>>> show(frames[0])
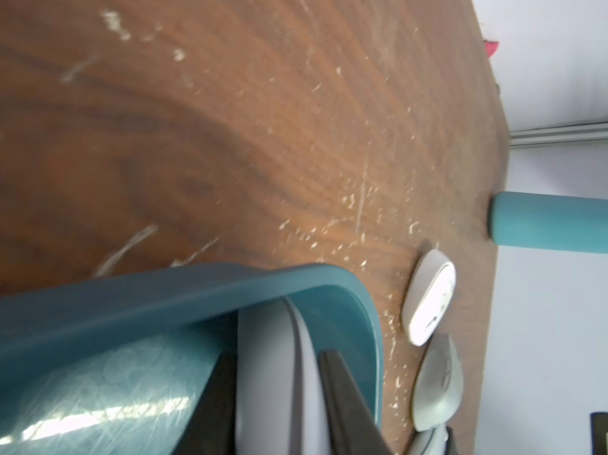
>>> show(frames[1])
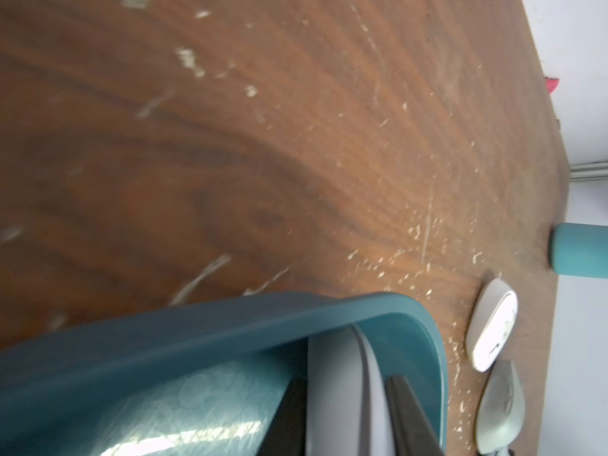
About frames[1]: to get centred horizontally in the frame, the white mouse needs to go left.
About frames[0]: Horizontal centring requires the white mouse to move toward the left.
